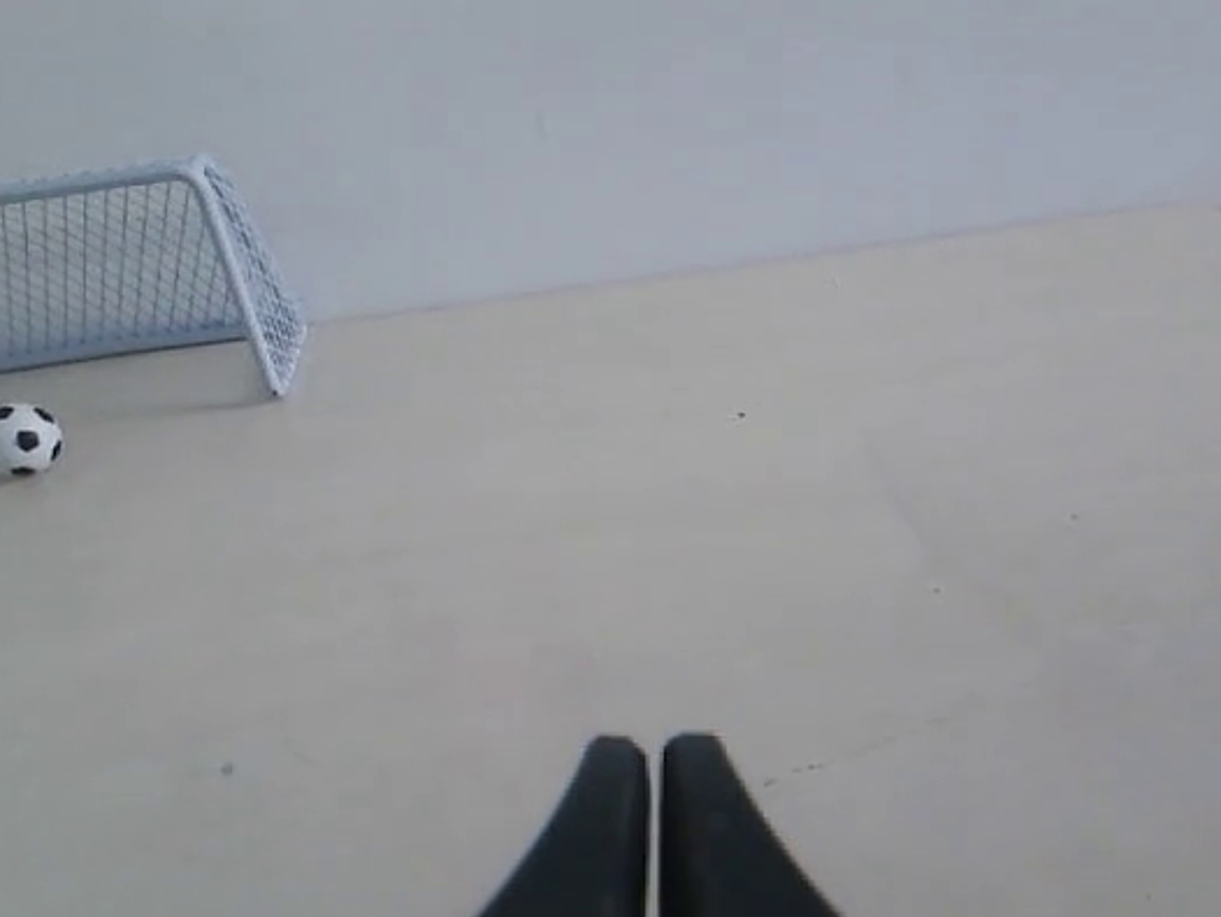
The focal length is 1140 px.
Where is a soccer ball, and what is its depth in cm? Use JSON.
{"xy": [17, 435], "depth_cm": 53.9}
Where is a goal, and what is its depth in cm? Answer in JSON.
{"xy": [63, 268], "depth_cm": 62.4}
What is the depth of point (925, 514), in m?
0.45
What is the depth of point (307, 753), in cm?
38.3
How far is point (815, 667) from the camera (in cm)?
38.9
